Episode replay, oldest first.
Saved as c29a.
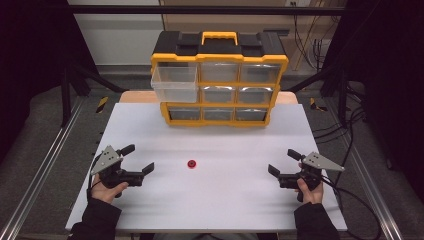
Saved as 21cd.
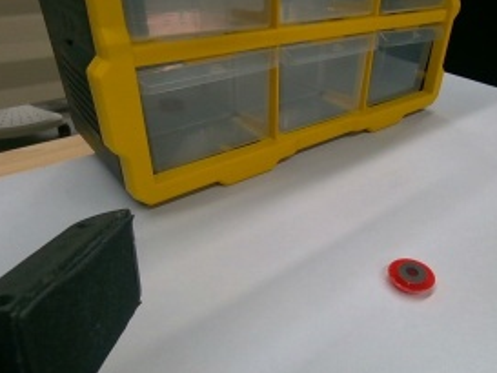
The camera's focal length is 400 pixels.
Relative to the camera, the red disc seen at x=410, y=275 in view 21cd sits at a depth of 25.1 centimetres.
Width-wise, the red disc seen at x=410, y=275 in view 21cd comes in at 2.9 centimetres.
